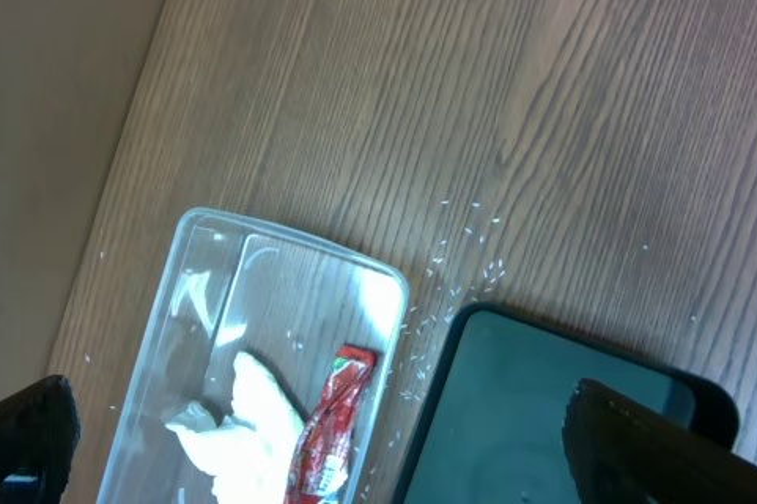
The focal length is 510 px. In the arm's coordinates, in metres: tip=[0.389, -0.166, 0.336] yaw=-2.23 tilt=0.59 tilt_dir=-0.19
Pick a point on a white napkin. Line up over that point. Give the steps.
White napkin: at (240, 451)
Spot straight below the gripper: (442, 298)
Error right in the picture ≈ -0.162 m
Error up in the picture ≈ -0.127 m
Picture right, in the arm's axes = (cos(yaw), sin(yaw)) = (cos(-2.23), sin(-2.23)) = (-0.612, -0.790)
Picture up, in the arm's axes = (-sin(yaw), cos(yaw)) = (0.790, -0.612)
Move = error right · picture right + error up · picture up = -0.162 · (-0.612, -0.790) + (-0.127) · (0.790, -0.612) = (-0.001, 0.206) m
Goal = tip + move = (0.389, -0.166) + (-0.001, 0.206) = (0.388, 0.040) m
Length of the move = √((-0.001)² + 0.206²) = 0.206 m
Already lined up (within 0.02 m)? 0.206 ≥ 0.02, so no
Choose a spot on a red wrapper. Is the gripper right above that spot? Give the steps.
Red wrapper: at (317, 474)
Spot straight below the gripper: (442, 298)
Error right in the picture ≈ -0.097 m
Error up in the picture ≈ -0.140 m
Picture right, in the arm's axes = (cos(yaw), sin(yaw)) = (cos(-2.23), sin(-2.23)) = (-0.612, -0.790)
Picture up, in the arm's axes = (-sin(yaw), cos(yaw)) = (0.790, -0.612)
Move = error right · picture right + error up · picture up = -0.097 · (-0.612, -0.790) + (-0.140) · (0.790, -0.612) = (-0.051, 0.162) m
Goal = tip + move = (0.389, -0.166) + (-0.051, 0.162) = (0.338, -0.004) m
Length of the move = √((-0.051)² + 0.162²) = 0.170 m
Lined up (within 0.02 m)? 0.170 ≥ 0.02, so no
